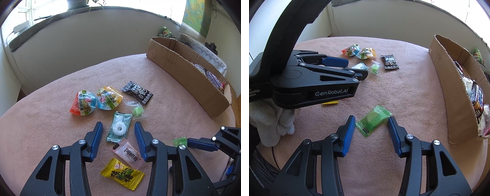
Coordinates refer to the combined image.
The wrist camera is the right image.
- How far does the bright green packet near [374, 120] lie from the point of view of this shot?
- About 12.1 cm
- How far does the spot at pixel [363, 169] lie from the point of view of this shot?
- About 9.0 cm
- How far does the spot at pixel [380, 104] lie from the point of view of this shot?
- About 13.7 cm
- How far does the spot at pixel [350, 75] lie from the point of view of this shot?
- About 10.4 cm
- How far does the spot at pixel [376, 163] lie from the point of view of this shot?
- About 9.4 cm
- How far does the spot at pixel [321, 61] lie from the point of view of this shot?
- About 13.2 cm
